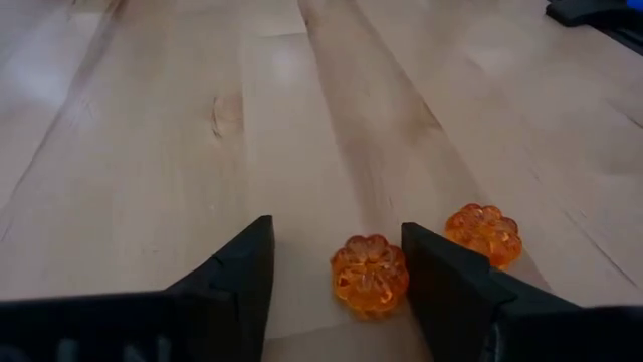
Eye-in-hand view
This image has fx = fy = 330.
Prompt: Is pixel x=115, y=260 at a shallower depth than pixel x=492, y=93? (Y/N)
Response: Y

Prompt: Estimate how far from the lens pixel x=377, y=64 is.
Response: Its depth is about 19.1 centimetres.

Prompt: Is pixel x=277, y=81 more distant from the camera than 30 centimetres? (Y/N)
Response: N

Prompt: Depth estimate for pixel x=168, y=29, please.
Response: Depth: 22.5 centimetres.

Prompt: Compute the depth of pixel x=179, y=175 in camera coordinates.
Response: 13.5 centimetres, roughly.

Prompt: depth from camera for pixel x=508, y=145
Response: Depth: 14.5 centimetres.

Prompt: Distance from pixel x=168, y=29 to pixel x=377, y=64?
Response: roughly 14.9 centimetres

